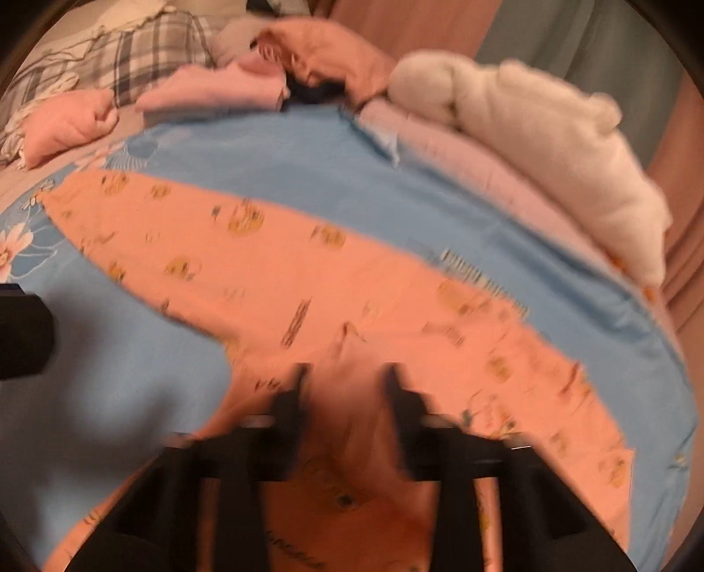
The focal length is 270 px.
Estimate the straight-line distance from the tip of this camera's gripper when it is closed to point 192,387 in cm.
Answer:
9.4

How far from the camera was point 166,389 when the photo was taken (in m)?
0.12

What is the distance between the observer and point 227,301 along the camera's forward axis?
0.17m

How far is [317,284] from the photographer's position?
0.19 m

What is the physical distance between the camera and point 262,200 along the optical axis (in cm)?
24.7

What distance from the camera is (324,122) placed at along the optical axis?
1.176ft

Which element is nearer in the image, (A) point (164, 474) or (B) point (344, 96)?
(A) point (164, 474)

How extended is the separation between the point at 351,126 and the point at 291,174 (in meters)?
0.17

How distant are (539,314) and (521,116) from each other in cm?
26.0

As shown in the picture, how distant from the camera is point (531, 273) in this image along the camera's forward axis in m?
0.26

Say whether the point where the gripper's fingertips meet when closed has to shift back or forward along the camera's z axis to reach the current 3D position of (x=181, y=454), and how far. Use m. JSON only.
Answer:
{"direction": "back", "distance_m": 0.070}

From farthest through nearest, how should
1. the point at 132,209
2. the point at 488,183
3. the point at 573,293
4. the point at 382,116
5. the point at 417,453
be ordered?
the point at 382,116 > the point at 488,183 > the point at 573,293 > the point at 132,209 > the point at 417,453

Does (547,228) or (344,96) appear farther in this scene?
(344,96)

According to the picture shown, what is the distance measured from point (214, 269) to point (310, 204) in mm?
126

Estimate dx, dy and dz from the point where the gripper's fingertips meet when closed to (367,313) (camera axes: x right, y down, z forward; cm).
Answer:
(0.9, -2.9, 5.8)

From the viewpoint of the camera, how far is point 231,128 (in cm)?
30.8

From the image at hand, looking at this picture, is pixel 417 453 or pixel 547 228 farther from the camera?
pixel 547 228

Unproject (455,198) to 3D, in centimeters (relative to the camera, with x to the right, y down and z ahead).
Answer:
(12.7, -12.8, 29.9)

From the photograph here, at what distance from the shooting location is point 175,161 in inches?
10.01

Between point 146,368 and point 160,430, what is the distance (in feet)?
0.13

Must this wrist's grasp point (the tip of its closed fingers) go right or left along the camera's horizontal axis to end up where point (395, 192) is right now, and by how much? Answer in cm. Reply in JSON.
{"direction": "right", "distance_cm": 5.0}

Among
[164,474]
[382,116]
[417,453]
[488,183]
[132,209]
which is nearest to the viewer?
[164,474]

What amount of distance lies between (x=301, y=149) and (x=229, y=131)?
0.395 feet

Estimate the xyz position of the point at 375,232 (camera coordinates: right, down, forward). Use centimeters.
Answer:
(2.2, -6.8, 25.9)

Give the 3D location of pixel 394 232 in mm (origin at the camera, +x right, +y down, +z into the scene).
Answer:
(43, -71, 266)

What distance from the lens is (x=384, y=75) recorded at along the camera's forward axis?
12.76 inches

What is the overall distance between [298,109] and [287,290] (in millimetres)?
350
